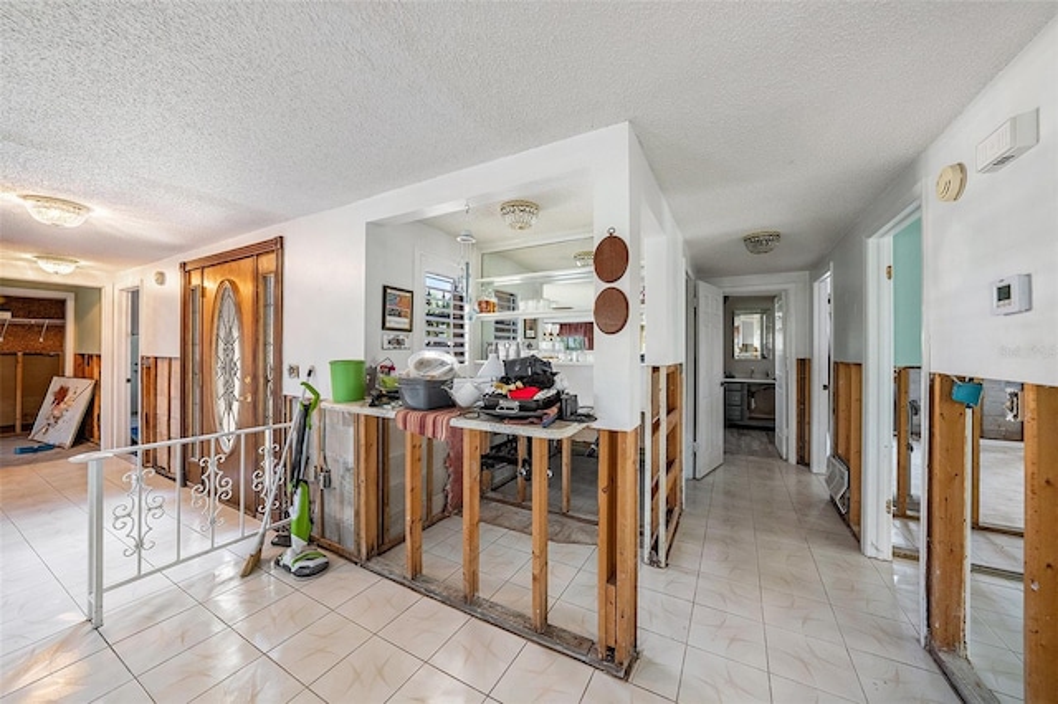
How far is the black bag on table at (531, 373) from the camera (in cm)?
202.7
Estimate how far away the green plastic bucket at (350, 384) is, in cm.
243.2
